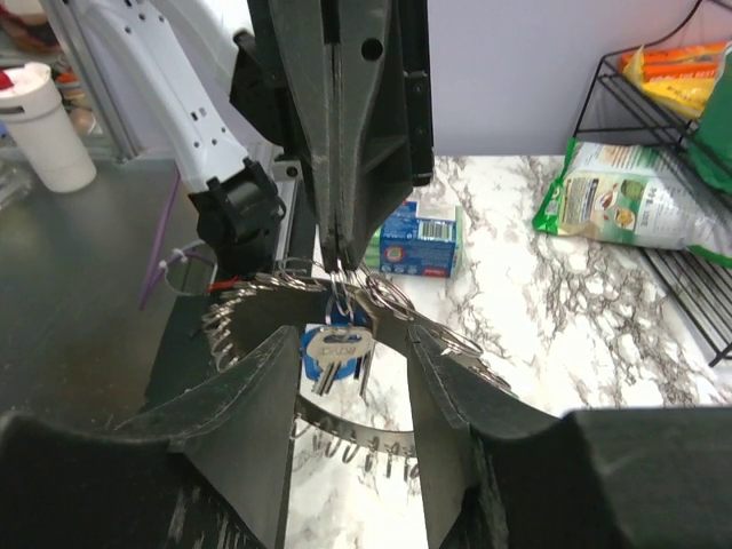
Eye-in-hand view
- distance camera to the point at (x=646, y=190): 54.7 cm
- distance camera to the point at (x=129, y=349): 50.4 cm
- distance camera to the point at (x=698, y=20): 62.9 cm
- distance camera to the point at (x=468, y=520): 6.6 cm
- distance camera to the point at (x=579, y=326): 52.2 cm
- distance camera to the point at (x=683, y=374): 47.9 cm
